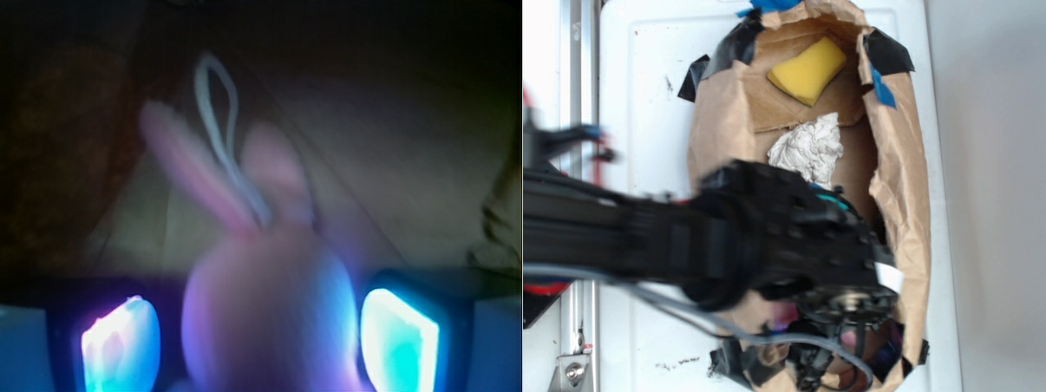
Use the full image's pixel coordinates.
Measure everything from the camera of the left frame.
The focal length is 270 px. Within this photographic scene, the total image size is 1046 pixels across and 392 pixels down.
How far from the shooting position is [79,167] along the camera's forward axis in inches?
3.59

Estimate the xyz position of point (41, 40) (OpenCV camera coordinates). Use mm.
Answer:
(-78, -61, 93)

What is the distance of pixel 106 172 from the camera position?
91 millimetres

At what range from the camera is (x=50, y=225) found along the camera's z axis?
92 millimetres

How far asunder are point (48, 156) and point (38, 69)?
34 mm

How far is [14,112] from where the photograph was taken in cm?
9.4

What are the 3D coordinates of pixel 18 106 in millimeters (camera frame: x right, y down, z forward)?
(-87, -35, 94)

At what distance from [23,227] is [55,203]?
0.016 meters

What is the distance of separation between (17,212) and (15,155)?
0.021 m

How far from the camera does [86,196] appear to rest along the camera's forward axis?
0.298 ft

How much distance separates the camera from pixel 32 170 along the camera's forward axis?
0.093 m

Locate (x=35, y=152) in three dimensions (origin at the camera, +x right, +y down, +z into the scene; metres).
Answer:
(-0.077, -0.017, 0.093)

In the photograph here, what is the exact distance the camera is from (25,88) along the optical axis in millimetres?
94

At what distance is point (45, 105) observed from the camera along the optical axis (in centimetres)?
9.3

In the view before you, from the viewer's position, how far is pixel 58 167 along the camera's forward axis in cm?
9.2
